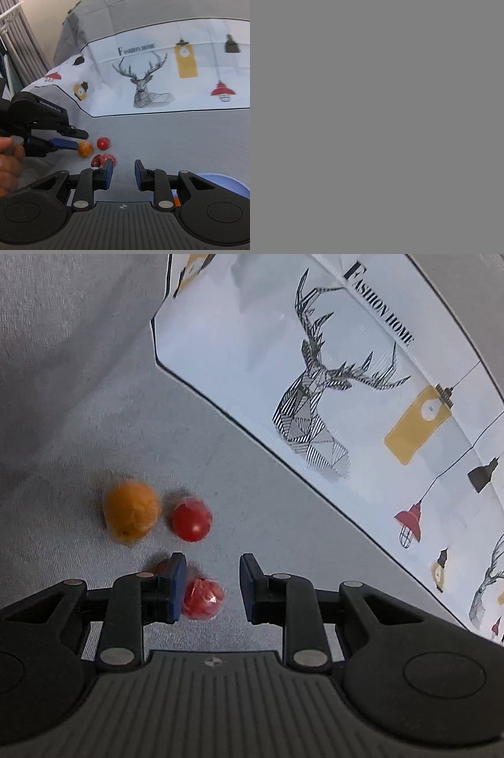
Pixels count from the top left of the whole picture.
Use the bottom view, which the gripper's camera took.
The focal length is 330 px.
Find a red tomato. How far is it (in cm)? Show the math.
Position in the image: (190, 522)
Opposite edges: (175, 504), (206, 535)
Size in pixels = √((206 − 175)² + (535 − 504)²) = 44 px
Physical size ≈ 3.2 cm
Distance = focal length × physical size ÷ size in pixels = 330 × 3.2 ÷ 44 = 24.0 cm
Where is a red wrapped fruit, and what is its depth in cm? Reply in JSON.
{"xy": [203, 598], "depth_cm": 21.2}
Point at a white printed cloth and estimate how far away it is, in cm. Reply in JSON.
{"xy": [358, 372], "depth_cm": 36.3}
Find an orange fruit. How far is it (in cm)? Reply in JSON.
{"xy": [131, 510], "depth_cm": 19.9}
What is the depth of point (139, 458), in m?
0.249
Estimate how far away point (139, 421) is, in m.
0.259
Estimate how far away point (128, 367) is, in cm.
25.3
